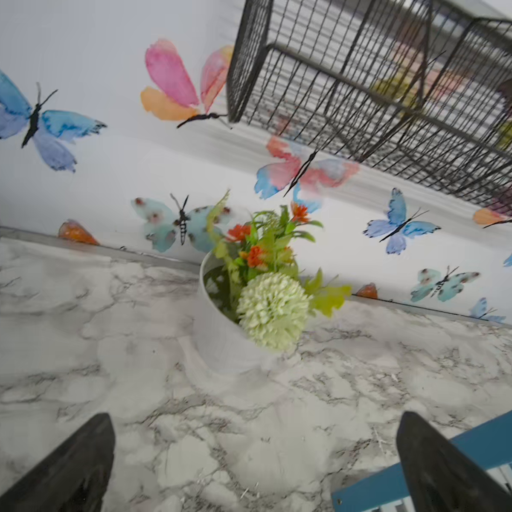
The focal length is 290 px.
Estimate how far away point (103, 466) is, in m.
0.088
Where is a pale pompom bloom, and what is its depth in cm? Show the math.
Location: (273, 303)
Edges: (239, 299), (305, 321)
Size in pixels = sqrt((305 - 239)^2 + (321 - 299)^2) = 70 px
Real size ≈ 6.1 cm
Depth = focal length * real size / size in pixels = 290 * 6.1 / 70 = 25.3 cm
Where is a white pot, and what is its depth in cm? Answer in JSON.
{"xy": [231, 353], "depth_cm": 30.8}
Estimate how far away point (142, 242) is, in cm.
46.7
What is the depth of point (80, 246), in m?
0.429
